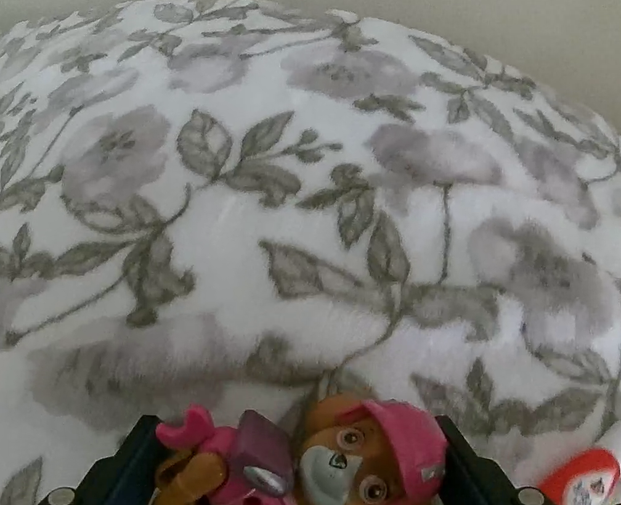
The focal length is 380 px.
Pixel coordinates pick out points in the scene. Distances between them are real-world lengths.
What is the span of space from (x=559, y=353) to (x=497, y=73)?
0.200m

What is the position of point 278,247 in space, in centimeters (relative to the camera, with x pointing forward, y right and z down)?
(14.3, -1.2, -0.2)

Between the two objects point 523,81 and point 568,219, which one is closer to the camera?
point 568,219

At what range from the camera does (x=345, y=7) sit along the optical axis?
0.266m

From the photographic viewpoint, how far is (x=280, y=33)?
229 millimetres

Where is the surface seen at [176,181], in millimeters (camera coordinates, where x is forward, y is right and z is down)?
(158, -58, -33)

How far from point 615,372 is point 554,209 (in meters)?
0.085

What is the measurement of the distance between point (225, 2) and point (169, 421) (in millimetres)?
311

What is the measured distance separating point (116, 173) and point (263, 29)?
150 mm

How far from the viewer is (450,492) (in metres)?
0.077

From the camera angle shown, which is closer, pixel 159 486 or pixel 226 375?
pixel 159 486

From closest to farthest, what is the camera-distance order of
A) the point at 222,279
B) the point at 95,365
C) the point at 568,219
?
the point at 95,365
the point at 222,279
the point at 568,219

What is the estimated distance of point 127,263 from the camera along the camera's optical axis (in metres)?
0.137

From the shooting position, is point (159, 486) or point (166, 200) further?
point (166, 200)

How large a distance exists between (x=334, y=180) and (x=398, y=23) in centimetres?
20.0

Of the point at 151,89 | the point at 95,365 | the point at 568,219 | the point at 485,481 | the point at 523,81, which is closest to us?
the point at 485,481

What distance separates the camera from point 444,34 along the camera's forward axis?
0.260 metres

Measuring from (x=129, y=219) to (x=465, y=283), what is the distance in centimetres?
13.8

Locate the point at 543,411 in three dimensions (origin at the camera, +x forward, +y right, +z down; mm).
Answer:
(115, 90, 56)

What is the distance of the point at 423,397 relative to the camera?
0.117m

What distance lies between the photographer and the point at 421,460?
2.96 inches

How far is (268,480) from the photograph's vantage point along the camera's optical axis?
7.4 centimetres

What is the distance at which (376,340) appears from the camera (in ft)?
0.392
